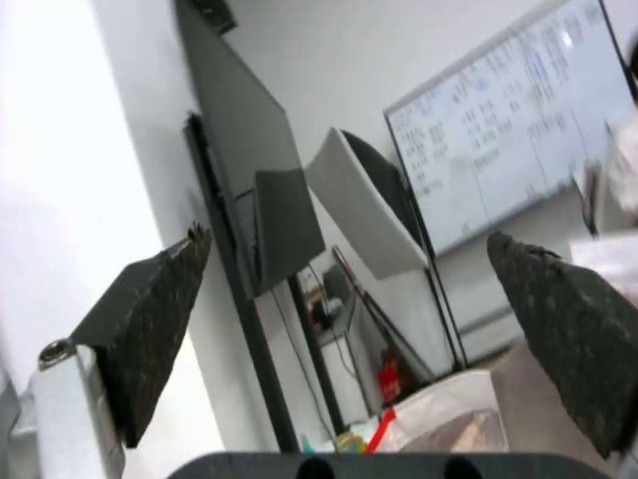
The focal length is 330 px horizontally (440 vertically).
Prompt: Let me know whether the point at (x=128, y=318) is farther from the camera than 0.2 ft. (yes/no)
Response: Yes.

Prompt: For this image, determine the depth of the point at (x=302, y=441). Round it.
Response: 4 ft.

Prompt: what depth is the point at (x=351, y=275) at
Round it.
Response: 9 ft.

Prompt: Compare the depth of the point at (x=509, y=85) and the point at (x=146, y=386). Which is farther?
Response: The point at (x=509, y=85).

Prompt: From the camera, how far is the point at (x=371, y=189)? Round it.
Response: 5 ft.

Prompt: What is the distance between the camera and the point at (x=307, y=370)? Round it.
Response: 4 ft.

